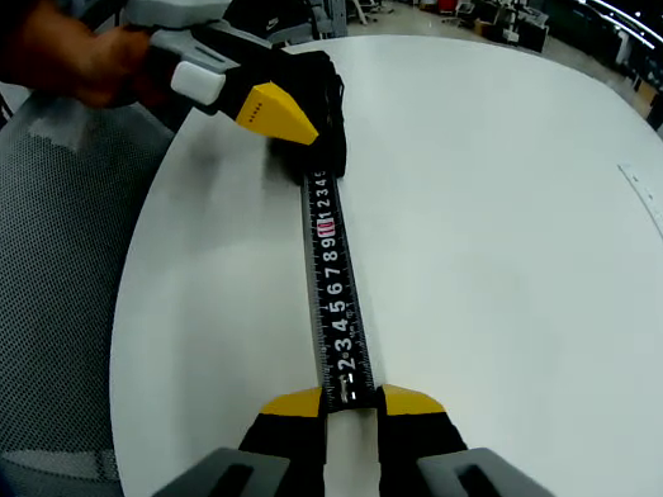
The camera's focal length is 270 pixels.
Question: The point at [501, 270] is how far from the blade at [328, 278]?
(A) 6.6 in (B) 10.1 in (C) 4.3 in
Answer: C

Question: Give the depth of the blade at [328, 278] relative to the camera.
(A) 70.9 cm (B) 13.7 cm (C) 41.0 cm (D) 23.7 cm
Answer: B

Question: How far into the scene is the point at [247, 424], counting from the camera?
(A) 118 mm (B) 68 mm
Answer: A

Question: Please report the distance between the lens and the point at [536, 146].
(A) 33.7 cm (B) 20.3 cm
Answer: B

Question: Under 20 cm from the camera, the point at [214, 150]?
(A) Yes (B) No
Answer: B

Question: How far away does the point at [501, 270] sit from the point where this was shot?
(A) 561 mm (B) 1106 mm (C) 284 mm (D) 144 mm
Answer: D

